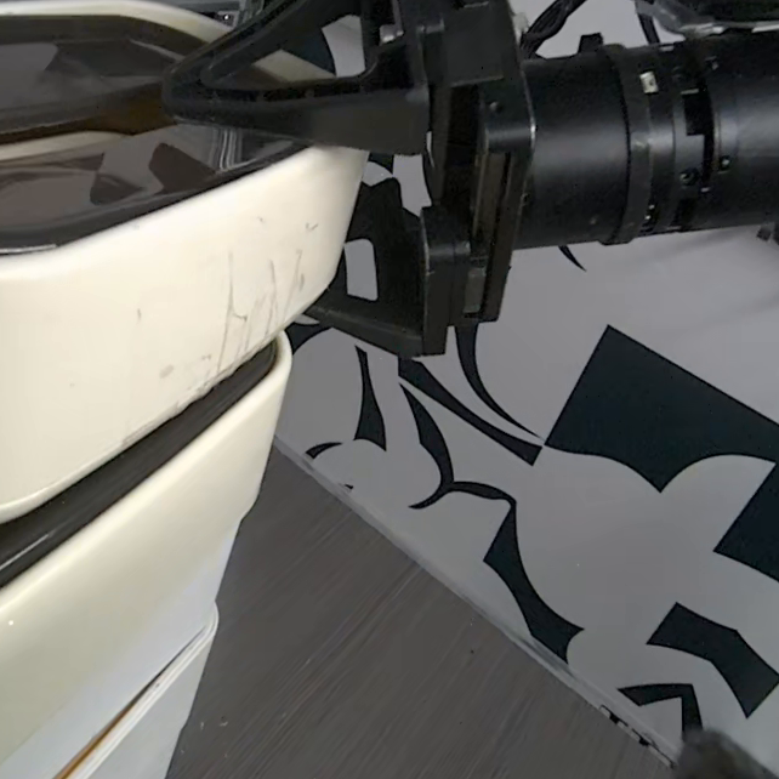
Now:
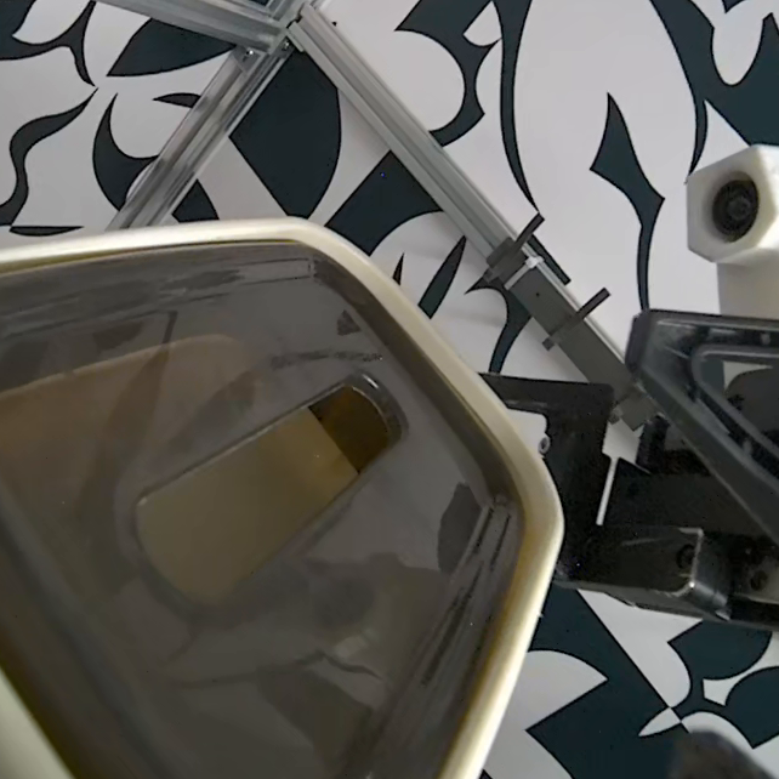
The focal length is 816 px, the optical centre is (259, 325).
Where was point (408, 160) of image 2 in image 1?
hidden
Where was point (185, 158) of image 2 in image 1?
hidden
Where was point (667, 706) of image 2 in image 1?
out of view
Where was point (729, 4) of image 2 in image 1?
out of view
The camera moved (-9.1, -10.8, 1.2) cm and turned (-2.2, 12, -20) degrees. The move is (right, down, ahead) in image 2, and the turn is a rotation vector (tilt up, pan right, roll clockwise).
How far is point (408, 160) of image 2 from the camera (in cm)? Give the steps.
In image 1: hidden, so can't triangulate
Estimated depth ~ 78.2 cm
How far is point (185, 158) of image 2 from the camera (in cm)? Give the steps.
In image 1: hidden, so can't triangulate
Estimated depth ~ 92.5 cm
